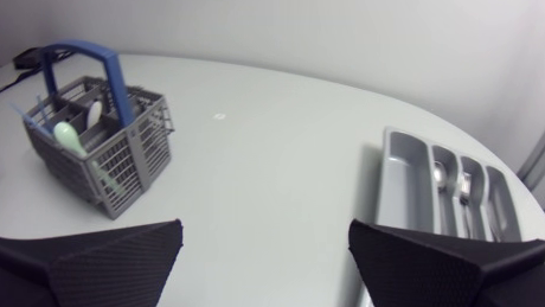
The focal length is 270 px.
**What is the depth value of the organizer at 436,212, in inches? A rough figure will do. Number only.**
12

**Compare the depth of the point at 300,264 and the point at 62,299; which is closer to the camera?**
point at 62,299

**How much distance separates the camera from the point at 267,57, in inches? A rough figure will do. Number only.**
28

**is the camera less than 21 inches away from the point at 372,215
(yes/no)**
Yes

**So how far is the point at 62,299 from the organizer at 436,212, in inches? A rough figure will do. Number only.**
15

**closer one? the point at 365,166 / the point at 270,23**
point at 365,166

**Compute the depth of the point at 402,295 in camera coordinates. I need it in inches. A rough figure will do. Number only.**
3

